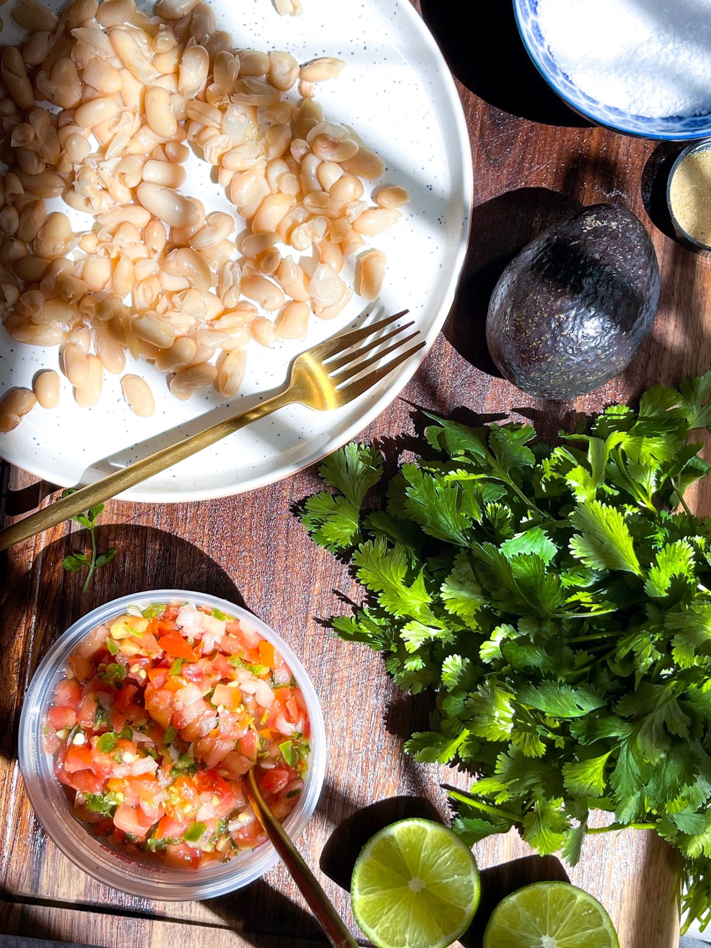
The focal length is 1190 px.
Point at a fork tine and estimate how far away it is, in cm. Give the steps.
Location: (351, 337)
Edges: (311, 355), (409, 311)
Span in the image = sqrt((409 - 311)**2 + (355 - 311)**2) = 107 px
Actual span ~ 4.1 cm
Distance from the camera = focal length * actual span / span in the image = 1190 * 4.1 / 107 = 45.6 cm
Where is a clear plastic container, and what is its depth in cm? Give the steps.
Location: (96, 846)
Edges: (42, 663), (258, 877)
Span in the image = sqrt((258 - 42)**2 + (877 - 663)**2) = 304 px
Actual span ~ 11.7 cm
Distance from the camera = focal length * actual span / span in the image = 1190 * 11.7 / 304 = 45.8 cm
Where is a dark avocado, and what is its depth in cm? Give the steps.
Location: (575, 304)
Edges: (519, 386), (636, 217)
Span in the image = sqrt((636 - 519)**2 + (386 - 217)**2) = 206 px
Actual span ~ 7.5 cm
Distance from the camera = focal length * actual span / span in the image = 1190 * 7.5 / 206 = 43.3 cm
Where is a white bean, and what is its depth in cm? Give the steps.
Location: (167, 205)
Edges: (138, 188), (198, 222)
Span in the image = sqrt((198 - 138)**2 + (222 - 188)**2) = 69 px
Actual span ~ 2.7 cm
Distance from the camera = focal length * actual span / span in the image = 1190 * 2.7 / 69 = 46.6 cm
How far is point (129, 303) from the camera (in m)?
0.464
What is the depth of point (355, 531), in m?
0.465
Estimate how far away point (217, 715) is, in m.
0.460
